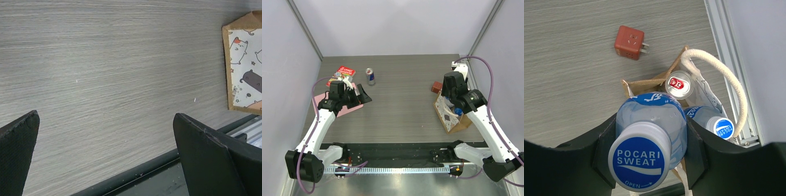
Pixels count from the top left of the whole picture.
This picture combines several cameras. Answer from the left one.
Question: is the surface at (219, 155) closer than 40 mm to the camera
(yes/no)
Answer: no

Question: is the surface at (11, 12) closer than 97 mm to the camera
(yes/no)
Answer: no

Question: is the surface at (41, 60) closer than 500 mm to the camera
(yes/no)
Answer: yes

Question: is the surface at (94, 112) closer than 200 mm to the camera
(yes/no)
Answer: no

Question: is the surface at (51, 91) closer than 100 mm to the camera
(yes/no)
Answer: no

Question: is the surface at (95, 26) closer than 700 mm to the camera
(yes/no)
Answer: yes

